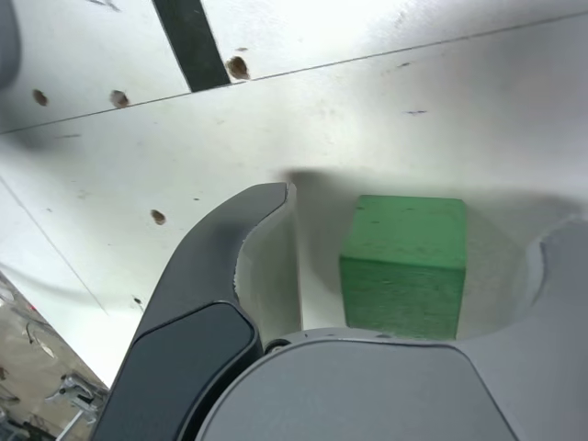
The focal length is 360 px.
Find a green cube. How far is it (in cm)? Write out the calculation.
Location: (402, 253)
Endpoints: (340, 264), (465, 270)
Size in the image = √((465 − 340)² + (270 − 264)²) = 125 px
Physical size ≈ 3.8 cm
Depth = focal length × physical size / size in the image = 360 × 3.8 / 125 = 10.9 cm
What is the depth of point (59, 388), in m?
2.621
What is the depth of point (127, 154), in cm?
18.2
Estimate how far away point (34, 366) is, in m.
2.684
